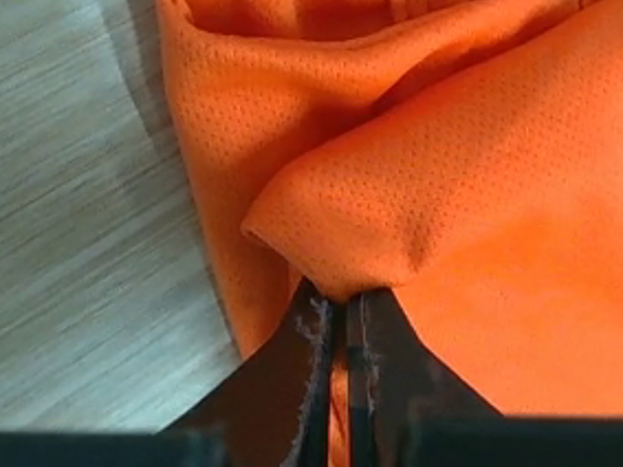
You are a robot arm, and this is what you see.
[request] When you look at this picture and think about how far things are from the camera, which would you say is nearer, the spot at pixel <315, 395> or the spot at pixel <216, 126>?
[reply] The spot at pixel <315, 395>
[request] Which would the camera see as farther away: the spot at pixel <432, 373> or the spot at pixel <348, 155>?
[reply] The spot at pixel <348, 155>
[request] Roughly how far is the spot at pixel <219, 410> from the spot at pixel <340, 58> in the actual scene? A rough figure will do.
[reply] 0.07 metres
[request] Between the spot at pixel <216, 126> and the spot at pixel <432, 373>, what's the distance? A rough figure will do.
[reply] 0.06 metres
[request] Where along the depth axis is the spot at pixel <219, 410>, counting from the camera? A rough figure will do.
[reply] 0.09 metres
[request] Estimate the true distance between the spot at pixel <315, 395> and the spot at pixel <373, 283>. A rough figure will do.
[reply] 0.04 metres
[request] i need the depth for the spot at pixel <373, 283>
A rough figure will do.
[reply] 0.13 metres
[request] Estimate the camera's range to the spot at pixel <340, 58>. A rough figure will do.
[reply] 0.13 metres
